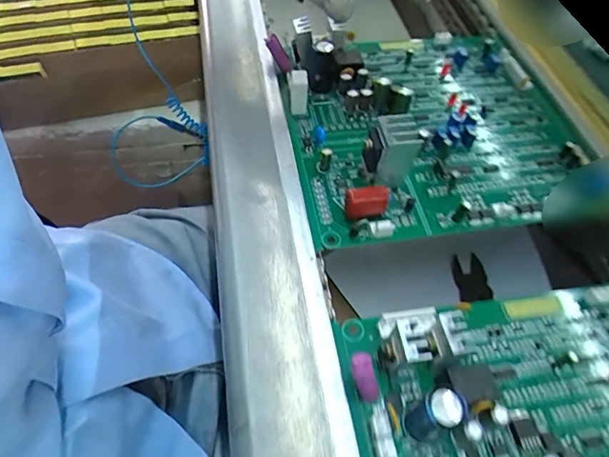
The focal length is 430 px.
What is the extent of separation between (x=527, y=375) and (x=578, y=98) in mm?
219

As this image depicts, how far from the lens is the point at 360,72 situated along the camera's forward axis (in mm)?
296

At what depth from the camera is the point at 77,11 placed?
2.079ft

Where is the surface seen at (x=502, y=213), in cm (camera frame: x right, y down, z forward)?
(11.1, -0.8, 24.2)

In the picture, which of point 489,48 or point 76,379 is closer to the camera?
point 76,379

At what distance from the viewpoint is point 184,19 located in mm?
638

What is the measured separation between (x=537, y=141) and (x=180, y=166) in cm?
51.7

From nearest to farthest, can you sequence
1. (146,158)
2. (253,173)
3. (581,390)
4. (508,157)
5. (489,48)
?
(581,390), (253,173), (508,157), (489,48), (146,158)

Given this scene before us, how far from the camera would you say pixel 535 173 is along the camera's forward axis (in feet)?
0.878

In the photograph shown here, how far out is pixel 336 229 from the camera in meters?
0.233

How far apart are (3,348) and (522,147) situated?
305 millimetres

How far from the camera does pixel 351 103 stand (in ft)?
0.942

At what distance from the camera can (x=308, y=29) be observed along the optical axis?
0.291 meters

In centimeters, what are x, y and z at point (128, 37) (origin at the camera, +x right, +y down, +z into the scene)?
(-23.1, -25.1, 57.0)

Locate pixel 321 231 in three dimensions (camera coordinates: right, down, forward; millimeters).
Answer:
(9, 2, 233)

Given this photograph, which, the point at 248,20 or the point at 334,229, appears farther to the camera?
the point at 248,20

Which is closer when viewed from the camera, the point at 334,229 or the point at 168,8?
the point at 334,229

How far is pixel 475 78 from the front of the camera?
0.315 m

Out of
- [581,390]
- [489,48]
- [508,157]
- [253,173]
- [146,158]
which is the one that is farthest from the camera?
[146,158]

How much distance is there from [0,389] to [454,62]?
1.118ft

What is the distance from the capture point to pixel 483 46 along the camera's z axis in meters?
0.326

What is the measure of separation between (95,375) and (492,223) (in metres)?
0.250

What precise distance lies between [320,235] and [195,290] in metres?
0.191
